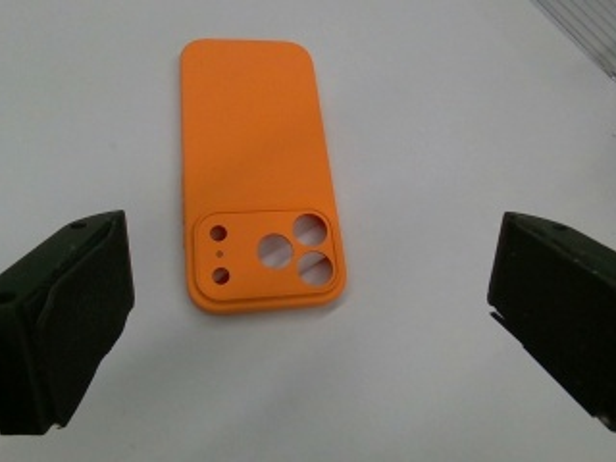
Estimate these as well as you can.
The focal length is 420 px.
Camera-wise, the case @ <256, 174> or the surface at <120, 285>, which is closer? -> The surface at <120, 285>.
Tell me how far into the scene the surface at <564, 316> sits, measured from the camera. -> 0.068 m.
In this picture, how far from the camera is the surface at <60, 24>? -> 0.229 m.
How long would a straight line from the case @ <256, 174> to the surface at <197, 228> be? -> 0.041 m.
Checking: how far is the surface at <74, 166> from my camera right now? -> 0.203 m.
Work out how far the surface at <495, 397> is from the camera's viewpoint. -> 0.208 m.
